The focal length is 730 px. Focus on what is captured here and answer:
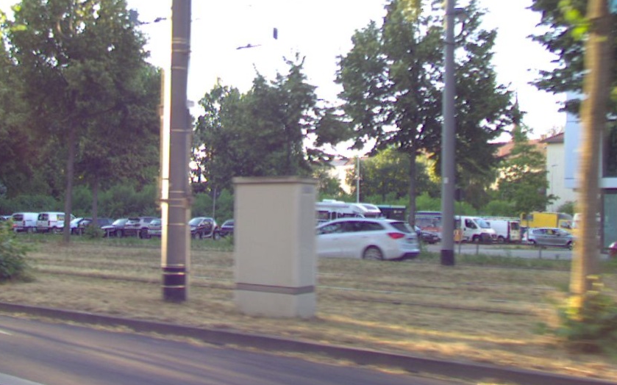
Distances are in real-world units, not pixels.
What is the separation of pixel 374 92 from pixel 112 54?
35.8 ft

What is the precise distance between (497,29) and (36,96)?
17926 mm

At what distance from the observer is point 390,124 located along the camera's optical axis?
32.3 meters

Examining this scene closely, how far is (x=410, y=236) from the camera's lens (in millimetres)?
22426

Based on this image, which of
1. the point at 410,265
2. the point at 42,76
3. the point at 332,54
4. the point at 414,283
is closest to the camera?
the point at 414,283

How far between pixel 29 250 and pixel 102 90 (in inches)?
520

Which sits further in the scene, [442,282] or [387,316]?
[442,282]

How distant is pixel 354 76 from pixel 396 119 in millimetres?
3253

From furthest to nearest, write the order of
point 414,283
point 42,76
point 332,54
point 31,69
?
1. point 332,54
2. point 42,76
3. point 31,69
4. point 414,283

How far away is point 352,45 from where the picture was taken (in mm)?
32738

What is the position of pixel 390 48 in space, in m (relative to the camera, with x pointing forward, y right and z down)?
(29.37, 3.10, -5.43)

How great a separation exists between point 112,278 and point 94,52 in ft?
38.0

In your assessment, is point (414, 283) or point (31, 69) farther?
point (31, 69)

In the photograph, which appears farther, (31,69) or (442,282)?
(31,69)

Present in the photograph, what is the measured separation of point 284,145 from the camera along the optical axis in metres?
22.1

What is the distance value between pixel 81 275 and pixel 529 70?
11885 mm

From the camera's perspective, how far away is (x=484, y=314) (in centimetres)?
1093

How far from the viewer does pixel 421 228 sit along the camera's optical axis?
885 inches

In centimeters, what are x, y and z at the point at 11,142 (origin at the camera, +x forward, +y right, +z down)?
(4359, -1848, -305)

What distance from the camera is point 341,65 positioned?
3100 centimetres

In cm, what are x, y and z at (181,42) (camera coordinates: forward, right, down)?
(1001, -176, -202)

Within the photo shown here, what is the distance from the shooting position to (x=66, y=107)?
26.2 metres

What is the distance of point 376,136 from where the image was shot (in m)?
32.1
